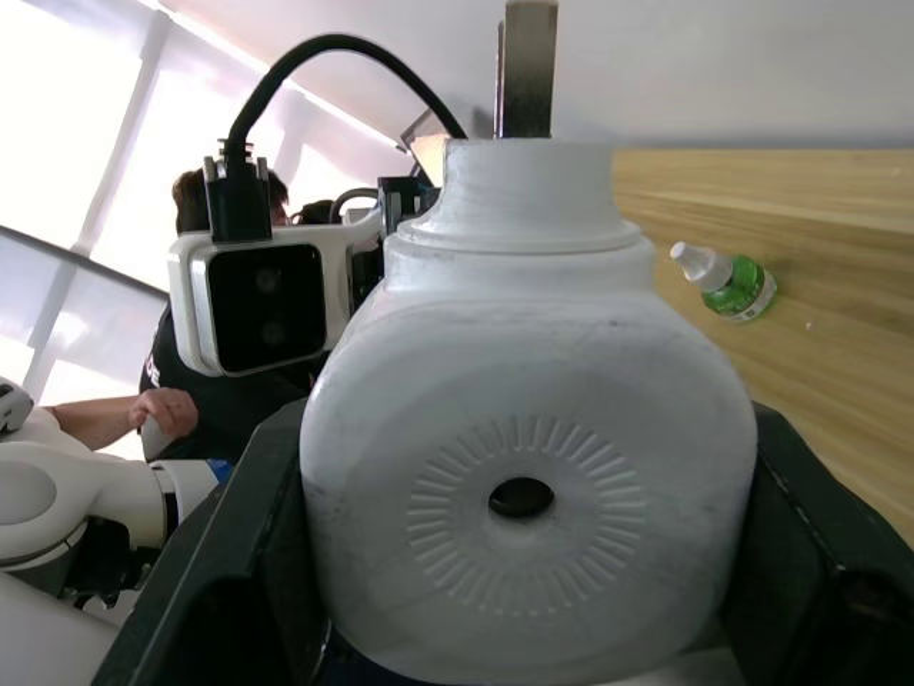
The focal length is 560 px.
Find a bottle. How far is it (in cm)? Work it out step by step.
Location: (737, 289)
Opposite edges: (672, 251), (769, 306)
Apparent size = √((769 − 672)² + (306 − 251)²) = 112 px
True size ≈ 8.0 cm
Distance from the camera = focal length × true size / apparent size = 560 × 8.0 / 112 = 40.0 cm
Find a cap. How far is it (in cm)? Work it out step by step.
Location: (709, 270)
Opposite edges: (673, 257), (729, 278)
Apparent size = √((729 − 673)² + (278 − 257)²) = 60 px
True size ≈ 4.2 cm
Distance from the camera = focal length × true size / apparent size = 560 × 4.2 / 60 = 39.2 cm
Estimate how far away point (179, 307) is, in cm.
18.5
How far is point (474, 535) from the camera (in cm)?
7.1
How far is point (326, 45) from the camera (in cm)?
21.2
